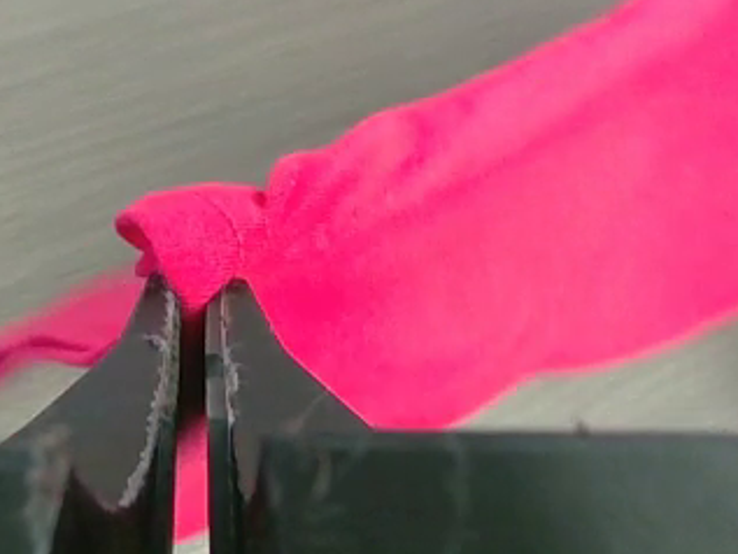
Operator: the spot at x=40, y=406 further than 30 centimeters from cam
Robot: Yep.
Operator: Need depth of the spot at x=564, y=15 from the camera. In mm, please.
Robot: Looking through the camera, the spot at x=564, y=15 is about 704 millimeters away.
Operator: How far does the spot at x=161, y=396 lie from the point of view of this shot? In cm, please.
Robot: The spot at x=161, y=396 appears at a camera distance of 9.4 centimeters.
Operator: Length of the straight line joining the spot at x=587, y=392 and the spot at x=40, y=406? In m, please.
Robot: The 3D distance between the spot at x=587, y=392 and the spot at x=40, y=406 comes to 0.337 meters.
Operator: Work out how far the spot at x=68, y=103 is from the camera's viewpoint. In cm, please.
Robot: From the viewpoint of this photo, the spot at x=68, y=103 is 53.8 centimeters away.
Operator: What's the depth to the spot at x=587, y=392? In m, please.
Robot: The distance from the camera to the spot at x=587, y=392 is 0.612 meters.
